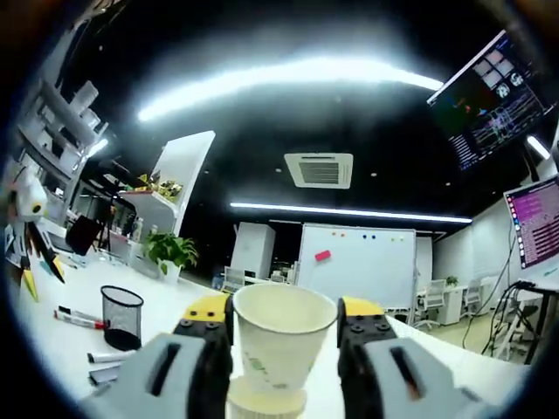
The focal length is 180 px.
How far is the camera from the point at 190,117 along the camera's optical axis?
7.056 feet

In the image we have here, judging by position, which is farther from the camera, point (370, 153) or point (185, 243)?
point (370, 153)

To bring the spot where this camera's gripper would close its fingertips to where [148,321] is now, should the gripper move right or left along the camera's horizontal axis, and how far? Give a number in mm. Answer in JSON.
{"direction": "left", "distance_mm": 364}

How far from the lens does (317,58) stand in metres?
1.27

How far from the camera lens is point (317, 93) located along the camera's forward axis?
1667mm

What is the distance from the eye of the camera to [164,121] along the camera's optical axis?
221.3cm

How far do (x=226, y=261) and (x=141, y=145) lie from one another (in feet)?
13.87

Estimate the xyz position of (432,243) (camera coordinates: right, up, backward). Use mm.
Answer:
(4966, -1163, -4806)

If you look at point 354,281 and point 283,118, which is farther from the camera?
point 283,118

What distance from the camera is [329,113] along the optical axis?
6.123 feet

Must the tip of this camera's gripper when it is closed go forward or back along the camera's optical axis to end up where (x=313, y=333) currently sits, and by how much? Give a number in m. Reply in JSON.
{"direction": "back", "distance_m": 0.048}

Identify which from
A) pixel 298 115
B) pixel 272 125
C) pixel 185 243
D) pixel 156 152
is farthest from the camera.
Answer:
pixel 156 152

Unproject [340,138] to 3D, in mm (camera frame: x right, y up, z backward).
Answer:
(675, 930, -2191)

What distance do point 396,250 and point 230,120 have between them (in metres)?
2.41

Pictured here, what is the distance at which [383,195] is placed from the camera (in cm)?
322.2

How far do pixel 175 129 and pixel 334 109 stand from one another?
2.41 meters

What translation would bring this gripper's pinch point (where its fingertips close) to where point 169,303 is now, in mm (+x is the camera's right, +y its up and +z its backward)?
(-455, -293, -388)

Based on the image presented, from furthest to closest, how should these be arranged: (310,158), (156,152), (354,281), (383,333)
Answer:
1. (156,152)
2. (310,158)
3. (354,281)
4. (383,333)

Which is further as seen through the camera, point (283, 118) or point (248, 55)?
point (283, 118)

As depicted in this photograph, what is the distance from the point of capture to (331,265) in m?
1.24

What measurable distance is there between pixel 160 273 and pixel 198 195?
3963 mm

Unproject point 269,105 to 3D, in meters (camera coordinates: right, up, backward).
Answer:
(-0.217, 1.231, -1.903)

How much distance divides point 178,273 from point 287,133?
6.739 ft

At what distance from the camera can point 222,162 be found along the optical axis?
3.08 metres

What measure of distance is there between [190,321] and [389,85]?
2.12 metres

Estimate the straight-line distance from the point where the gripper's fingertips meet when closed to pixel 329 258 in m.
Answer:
1.21

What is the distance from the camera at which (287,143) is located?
2.46 m
